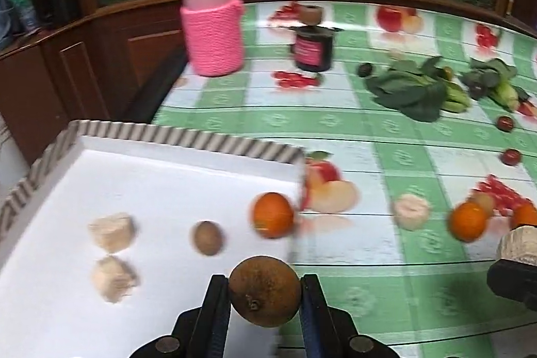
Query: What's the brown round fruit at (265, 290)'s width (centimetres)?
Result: Around 2.5 centimetres, I'd say.
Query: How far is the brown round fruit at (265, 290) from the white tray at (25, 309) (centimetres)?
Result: roughly 19.2 centimetres
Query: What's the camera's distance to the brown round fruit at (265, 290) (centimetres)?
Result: It's 10.4 centimetres away.
